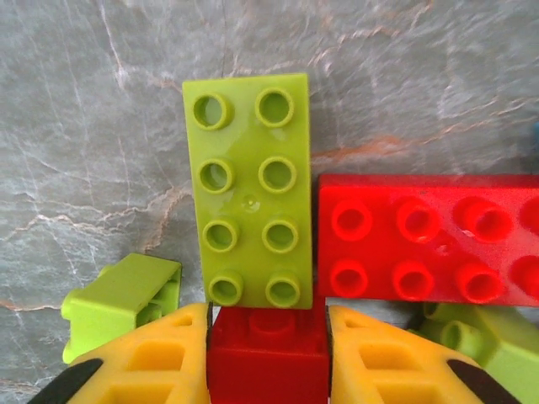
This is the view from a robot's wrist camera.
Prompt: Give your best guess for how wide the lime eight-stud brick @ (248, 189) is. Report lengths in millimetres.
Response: approximately 31 mm

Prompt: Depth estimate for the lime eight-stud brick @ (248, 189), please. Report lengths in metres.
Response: approximately 0.086 m

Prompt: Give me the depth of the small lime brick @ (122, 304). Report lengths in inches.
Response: approximately 3.5 in

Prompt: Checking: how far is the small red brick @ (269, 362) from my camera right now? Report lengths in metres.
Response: approximately 0.077 m

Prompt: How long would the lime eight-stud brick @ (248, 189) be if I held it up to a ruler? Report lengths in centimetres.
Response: approximately 6.1 cm

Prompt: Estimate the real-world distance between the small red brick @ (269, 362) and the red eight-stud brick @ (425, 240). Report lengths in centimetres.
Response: approximately 4.8 cm

